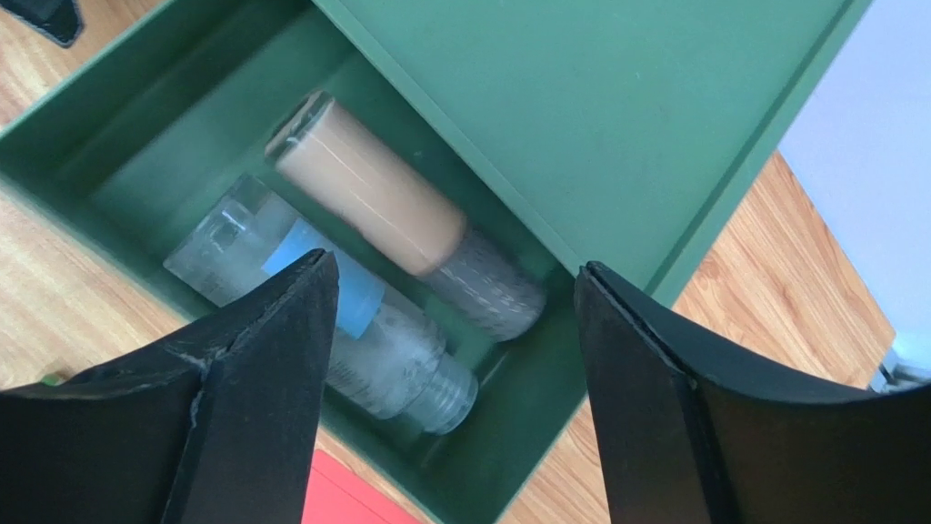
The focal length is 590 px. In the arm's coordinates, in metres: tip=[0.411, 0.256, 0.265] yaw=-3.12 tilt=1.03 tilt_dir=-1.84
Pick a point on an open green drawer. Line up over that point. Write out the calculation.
Open green drawer: at (146, 135)
Spot straight below the gripper: (410, 265)
Gap right in the picture ≈ -0.078 m
Gap up in the picture ≈ 0.046 m
Picture right, in the arm's axes = (cos(yaw), sin(yaw)) = (cos(-3.12), sin(-3.12)) = (-1.000, -0.022)
Picture up, in the arm's axes = (-sin(yaw), cos(yaw)) = (0.022, -1.000)
Move = gap right × picture right + gap up × picture up = -0.078 × (-1.000, -0.022) + 0.046 × (0.022, -1.000) = (0.079, -0.044) m
Goal = tip + move = (0.411, 0.256) + (0.079, -0.044) = (0.490, 0.212) m
Distance to move = √(0.079² + (-0.044)²) = 0.090 m
Already lined up (within 0.02 m)? 0.090 ≥ 0.02, so no
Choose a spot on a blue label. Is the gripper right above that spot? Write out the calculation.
Blue label: at (361, 301)
Spot straight below the gripper: (410, 265)
Gap right in the picture ≈ -0.007 m
Gap up in the picture ≈ -0.013 m
Picture right, in the arm's axes = (cos(yaw), sin(yaw)) = (cos(-3.12), sin(-3.12)) = (-1.000, -0.022)
Picture up, in the arm's axes = (-sin(yaw), cos(yaw)) = (0.022, -1.000)
Move = gap right × picture right + gap up × picture up = -0.007 × (-1.000, -0.022) + (-0.013) × (0.022, -1.000) = (0.007, 0.013) m
Goal = tip + move = (0.411, 0.256) + (0.007, 0.013) = (0.418, 0.269) m
Distance to move = √(0.007² + 0.013²) = 0.015 m
Lined up (within 0.02 m)? 0.015 < 0.02, so yes
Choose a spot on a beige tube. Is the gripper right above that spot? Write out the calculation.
Beige tube: at (385, 196)
Spot straight below the gripper: (410, 265)
Gap right in the picture ≈ -0.002 m
Gap up in the picture ≈ 0.023 m
Picture right, in the arm's axes = (cos(yaw), sin(yaw)) = (cos(-3.12), sin(-3.12)) = (-1.000, -0.022)
Picture up, in the arm's axes = (-sin(yaw), cos(yaw)) = (0.022, -1.000)
Move = gap right × picture right + gap up × picture up = -0.002 × (-1.000, -0.022) + 0.023 × (0.022, -1.000) = (0.003, -0.023) m
Goal = tip + move = (0.411, 0.256) + (0.003, -0.023) = (0.414, 0.233) m
Distance to move = √(0.003² + (-0.023)²) = 0.023 m
Lined up (within 0.02 m)? 0.023 ≥ 0.02, so no
